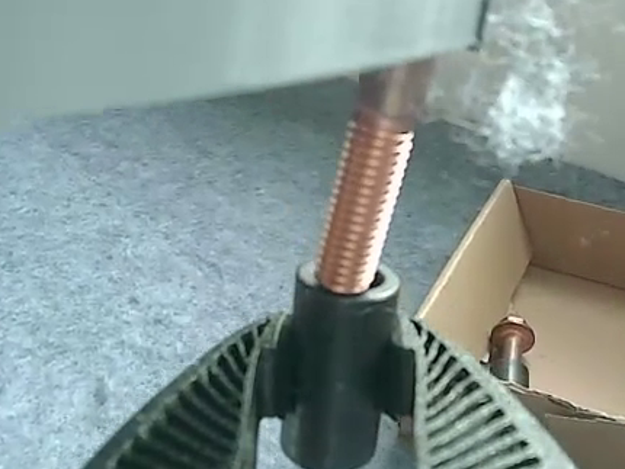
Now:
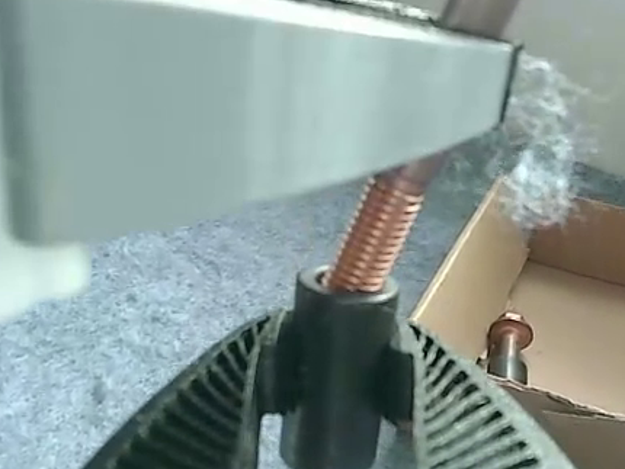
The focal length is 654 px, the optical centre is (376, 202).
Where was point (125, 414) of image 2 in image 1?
[126, 415]
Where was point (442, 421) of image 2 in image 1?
[443, 420]
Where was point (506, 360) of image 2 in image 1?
[508, 363]
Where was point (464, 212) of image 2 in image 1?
[466, 216]
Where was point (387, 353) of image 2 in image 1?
[388, 350]
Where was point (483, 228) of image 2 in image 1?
[485, 232]
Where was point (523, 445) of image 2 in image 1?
[525, 444]
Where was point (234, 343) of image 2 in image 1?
[234, 345]
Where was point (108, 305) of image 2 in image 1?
[110, 307]
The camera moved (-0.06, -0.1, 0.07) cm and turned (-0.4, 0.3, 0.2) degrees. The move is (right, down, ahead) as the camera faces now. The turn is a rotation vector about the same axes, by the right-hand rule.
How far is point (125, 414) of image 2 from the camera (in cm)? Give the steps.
In image 1: (126, 415)
Lens distortion: small
With the camera's turn undone = (126, 415) rotated by (0.4, -0.3, -0.2) degrees = (123, 411)
Shift in y = 411 − 414 = -3 px, too small to triangulate
Depth ≈ 28.1 cm
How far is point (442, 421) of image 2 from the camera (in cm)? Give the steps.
In image 1: (443, 420)
Lens distortion: small
With the camera's turn undone = (443, 420) rotated by (0.4, -0.3, -0.2) degrees = (440, 415)
Shift in y = 415 − 421 = -6 px, too small to triangulate
Depth ≈ 9.3 cm
